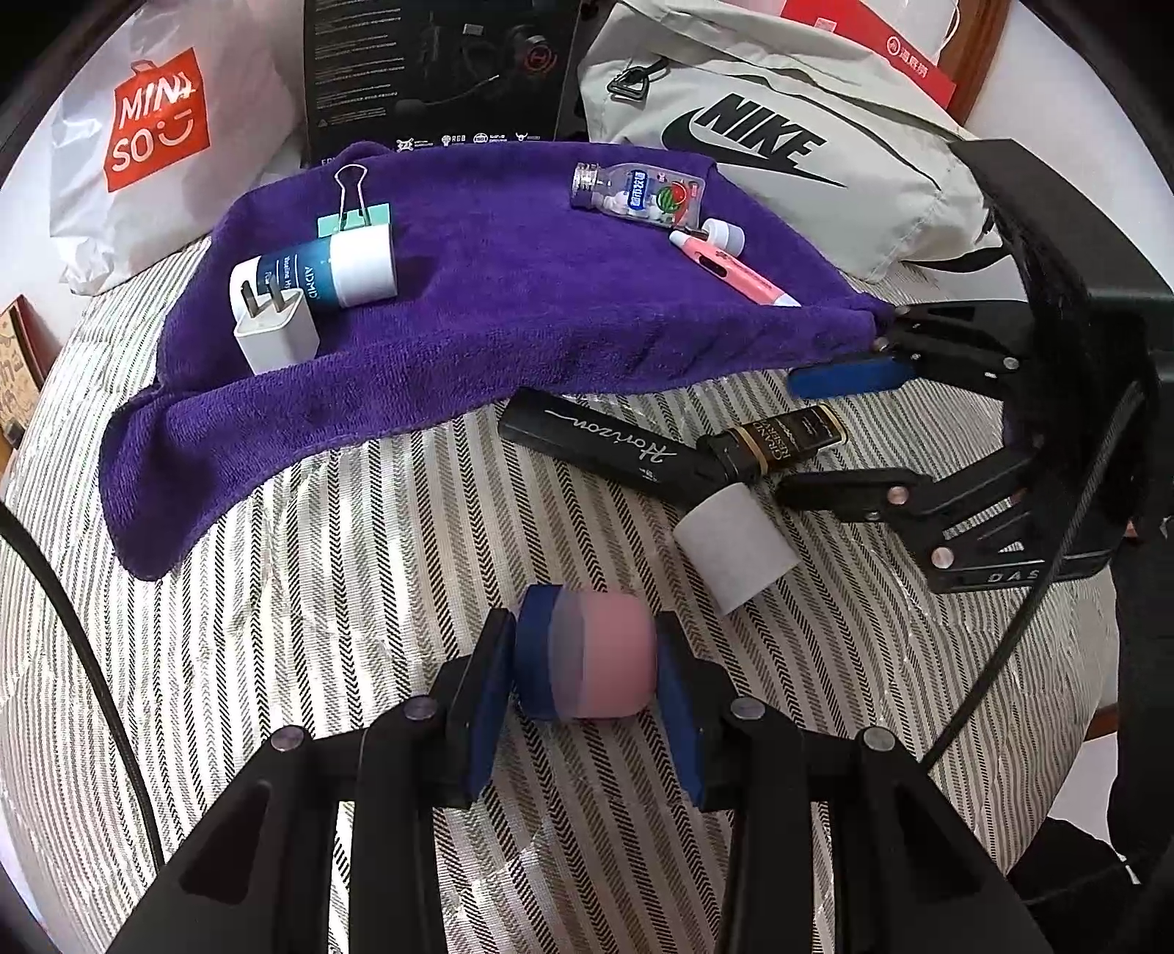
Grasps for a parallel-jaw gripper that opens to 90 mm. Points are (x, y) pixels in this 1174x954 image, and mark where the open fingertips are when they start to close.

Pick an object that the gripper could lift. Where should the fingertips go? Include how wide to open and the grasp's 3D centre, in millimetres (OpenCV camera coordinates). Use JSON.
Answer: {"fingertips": [[648, 509], [793, 605]], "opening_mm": 58, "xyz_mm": [46, 16, 139]}

